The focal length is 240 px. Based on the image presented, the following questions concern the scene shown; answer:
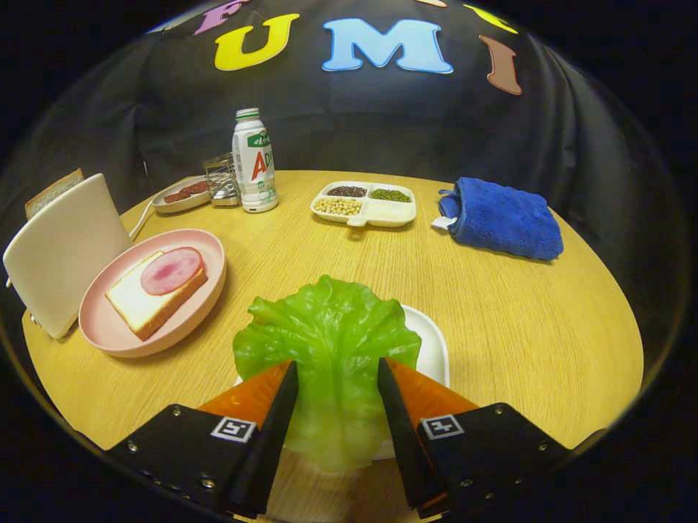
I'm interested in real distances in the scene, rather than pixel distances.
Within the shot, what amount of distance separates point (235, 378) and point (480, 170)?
0.779 metres

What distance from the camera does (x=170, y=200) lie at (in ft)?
1.451

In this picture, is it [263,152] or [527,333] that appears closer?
[527,333]

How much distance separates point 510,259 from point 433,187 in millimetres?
288

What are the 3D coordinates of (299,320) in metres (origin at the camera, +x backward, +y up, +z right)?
(-0.153, -0.046, -0.033)

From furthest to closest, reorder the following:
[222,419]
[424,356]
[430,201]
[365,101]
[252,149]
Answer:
[365,101] → [430,201] → [252,149] → [424,356] → [222,419]

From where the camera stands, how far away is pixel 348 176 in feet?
1.802

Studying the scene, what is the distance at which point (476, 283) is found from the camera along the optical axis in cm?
25.4

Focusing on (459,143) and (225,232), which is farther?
(459,143)

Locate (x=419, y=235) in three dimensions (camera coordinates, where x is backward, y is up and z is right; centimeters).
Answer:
(-33.5, 4.4, 10.3)

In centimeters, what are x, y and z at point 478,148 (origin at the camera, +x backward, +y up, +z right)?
(-54.2, 38.0, 37.6)

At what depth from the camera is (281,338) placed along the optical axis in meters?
0.144

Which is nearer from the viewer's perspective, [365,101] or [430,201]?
[430,201]

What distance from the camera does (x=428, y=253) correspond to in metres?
0.302

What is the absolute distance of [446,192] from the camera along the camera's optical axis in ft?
1.319

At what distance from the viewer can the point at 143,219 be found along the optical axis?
376 mm

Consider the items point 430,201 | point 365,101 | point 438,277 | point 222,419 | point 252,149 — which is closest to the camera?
point 222,419

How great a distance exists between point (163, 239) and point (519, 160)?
0.899 metres

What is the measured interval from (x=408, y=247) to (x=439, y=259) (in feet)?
0.152

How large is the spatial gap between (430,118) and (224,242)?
61.3 centimetres

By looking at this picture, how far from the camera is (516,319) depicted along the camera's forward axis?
0.208 metres

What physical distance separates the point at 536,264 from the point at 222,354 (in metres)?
0.428

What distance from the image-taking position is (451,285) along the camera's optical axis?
25.2 cm
